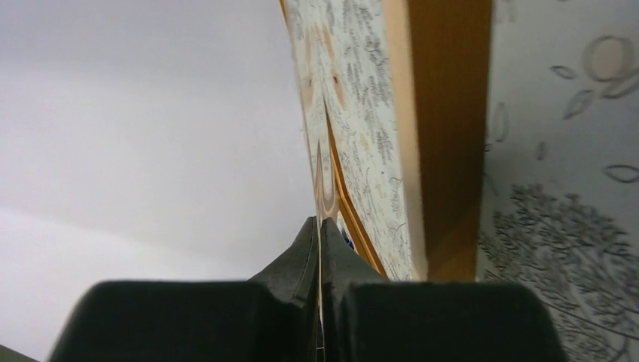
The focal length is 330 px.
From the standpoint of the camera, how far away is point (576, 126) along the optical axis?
61mm

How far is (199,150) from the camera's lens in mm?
578

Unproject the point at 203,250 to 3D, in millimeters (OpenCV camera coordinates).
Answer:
(-279, 154, 758)

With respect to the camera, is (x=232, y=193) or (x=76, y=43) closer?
(x=76, y=43)

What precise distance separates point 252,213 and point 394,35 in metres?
0.672

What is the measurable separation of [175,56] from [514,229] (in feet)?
1.631

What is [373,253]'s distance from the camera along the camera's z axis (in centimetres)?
40.4

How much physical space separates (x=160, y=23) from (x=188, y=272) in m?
0.578

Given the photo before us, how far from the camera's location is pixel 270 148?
0.616m

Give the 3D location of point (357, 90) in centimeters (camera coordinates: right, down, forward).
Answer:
(2.4, -6.4, 22.1)

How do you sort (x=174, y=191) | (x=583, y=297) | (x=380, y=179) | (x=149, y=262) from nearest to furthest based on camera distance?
(x=583, y=297) < (x=380, y=179) < (x=174, y=191) < (x=149, y=262)

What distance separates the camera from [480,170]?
0.318 feet

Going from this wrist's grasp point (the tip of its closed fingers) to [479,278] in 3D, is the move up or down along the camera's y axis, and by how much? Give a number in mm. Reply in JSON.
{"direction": "down", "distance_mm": 18}

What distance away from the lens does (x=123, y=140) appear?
0.529 metres

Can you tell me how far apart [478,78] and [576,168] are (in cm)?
3.1

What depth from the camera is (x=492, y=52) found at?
77 mm

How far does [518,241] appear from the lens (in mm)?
92

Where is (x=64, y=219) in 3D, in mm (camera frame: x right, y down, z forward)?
(-486, 66, 607)

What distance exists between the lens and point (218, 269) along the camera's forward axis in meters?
0.824

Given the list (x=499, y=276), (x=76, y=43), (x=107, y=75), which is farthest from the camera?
(x=107, y=75)

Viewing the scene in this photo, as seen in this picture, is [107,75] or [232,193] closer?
[107,75]

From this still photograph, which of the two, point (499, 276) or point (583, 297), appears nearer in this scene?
point (583, 297)

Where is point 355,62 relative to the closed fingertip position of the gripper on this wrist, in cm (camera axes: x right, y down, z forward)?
(2.1, -9.4, 5.4)

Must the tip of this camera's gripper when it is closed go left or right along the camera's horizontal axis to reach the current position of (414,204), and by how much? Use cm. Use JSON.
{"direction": "right", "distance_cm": 3.0}

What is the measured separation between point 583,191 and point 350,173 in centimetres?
32.1

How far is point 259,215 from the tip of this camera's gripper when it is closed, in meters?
0.599

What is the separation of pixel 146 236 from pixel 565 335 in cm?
74.5
